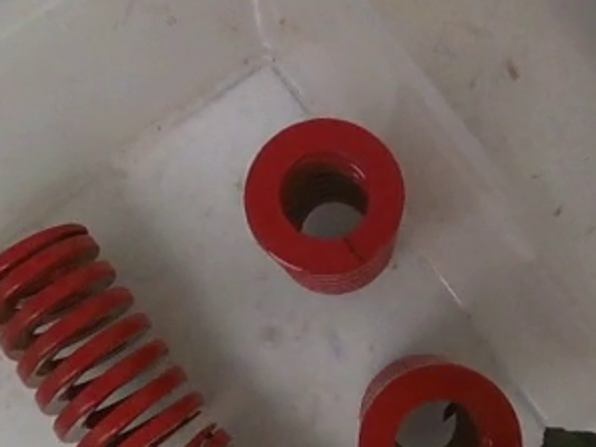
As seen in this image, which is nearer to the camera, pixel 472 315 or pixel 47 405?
pixel 47 405

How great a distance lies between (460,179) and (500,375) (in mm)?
50

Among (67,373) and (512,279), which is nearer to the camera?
(67,373)

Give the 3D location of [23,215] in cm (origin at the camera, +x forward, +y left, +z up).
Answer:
(20.2, 6.8, 0.2)

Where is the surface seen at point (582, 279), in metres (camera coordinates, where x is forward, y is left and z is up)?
(0.191, -0.072, -0.014)

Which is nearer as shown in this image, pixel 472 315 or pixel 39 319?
pixel 39 319

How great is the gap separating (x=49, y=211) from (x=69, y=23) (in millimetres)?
66

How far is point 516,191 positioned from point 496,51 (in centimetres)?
3.8

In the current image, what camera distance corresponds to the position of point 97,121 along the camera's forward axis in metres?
0.187

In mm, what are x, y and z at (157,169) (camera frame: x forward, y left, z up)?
(202, 35, 14)

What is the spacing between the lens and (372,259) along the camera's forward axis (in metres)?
0.145

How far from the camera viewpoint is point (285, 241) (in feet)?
0.472

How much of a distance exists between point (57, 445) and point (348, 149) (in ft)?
0.349

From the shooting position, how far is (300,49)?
20.1 cm

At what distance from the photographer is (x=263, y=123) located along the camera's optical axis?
0.202 metres

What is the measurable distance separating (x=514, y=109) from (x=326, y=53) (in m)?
0.051

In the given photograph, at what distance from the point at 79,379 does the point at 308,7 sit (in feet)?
0.319

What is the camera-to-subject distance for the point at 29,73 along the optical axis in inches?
6.11

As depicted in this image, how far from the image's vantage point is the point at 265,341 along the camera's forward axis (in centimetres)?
19.4

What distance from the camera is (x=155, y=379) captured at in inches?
6.70

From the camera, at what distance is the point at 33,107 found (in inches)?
6.53
